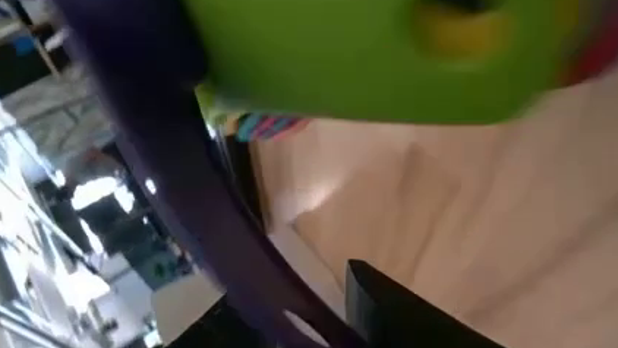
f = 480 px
From this vantage point, how far off is the point at (75, 310) (centimeters)? Just the number.
414.8
Say the depth of the point at (479, 157). Answer in centimeters. Just the number.
16.2
distance the point at (396, 195) and the point at (605, 316)
Answer in centimeters. Just the number.
9.6
Along the viewing direction, how far away is the point at (396, 195) (centimeters)? Just the number.
22.5
Find the distance between the point at (479, 157) and the point at (75, 310). Answer in centimeters. Just the number.
473.6
Is the point at (605, 316) or is the point at (88, 151) the farther one from the camera?
point at (88, 151)
Depth comparison between the point at (104, 288) and the point at (577, 101): which is farther?
point at (104, 288)
Measure how far the point at (577, 101) and the point at (88, 151) are from each other. Answer in centimeters. Just the number.
480.9
